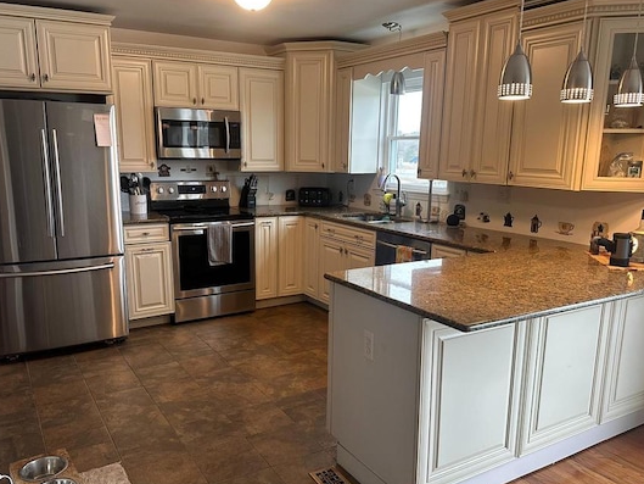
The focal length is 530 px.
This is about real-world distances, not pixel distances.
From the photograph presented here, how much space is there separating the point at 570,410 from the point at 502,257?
864 mm

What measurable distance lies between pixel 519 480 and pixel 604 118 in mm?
2039

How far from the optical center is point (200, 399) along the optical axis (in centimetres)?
320

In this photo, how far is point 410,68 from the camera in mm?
4262

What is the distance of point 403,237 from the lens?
12.9ft

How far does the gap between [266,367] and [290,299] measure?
1.61m

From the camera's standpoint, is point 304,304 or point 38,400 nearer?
point 38,400

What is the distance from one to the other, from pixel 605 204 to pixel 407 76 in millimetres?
2178

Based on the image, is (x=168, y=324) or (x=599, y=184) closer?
(x=599, y=184)

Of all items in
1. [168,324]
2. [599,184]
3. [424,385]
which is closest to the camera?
[424,385]

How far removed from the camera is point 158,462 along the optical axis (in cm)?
254

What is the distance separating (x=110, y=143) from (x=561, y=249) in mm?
3170

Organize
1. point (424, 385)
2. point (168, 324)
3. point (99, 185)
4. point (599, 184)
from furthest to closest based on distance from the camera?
1. point (168, 324)
2. point (99, 185)
3. point (599, 184)
4. point (424, 385)

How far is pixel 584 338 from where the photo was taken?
8.15 feet

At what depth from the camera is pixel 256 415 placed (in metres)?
3.01

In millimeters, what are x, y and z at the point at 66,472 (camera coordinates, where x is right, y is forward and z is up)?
(-953, 1928, -858)

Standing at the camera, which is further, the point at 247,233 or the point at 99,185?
the point at 247,233

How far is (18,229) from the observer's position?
362 cm

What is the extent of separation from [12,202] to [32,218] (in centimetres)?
16

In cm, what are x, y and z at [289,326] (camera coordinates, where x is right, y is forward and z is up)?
(-29, 458, -74)

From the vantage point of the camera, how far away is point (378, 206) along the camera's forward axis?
17.0 ft

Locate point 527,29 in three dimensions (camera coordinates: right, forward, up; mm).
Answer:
(1269, 3313, 1305)

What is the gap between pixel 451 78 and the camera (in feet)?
12.7
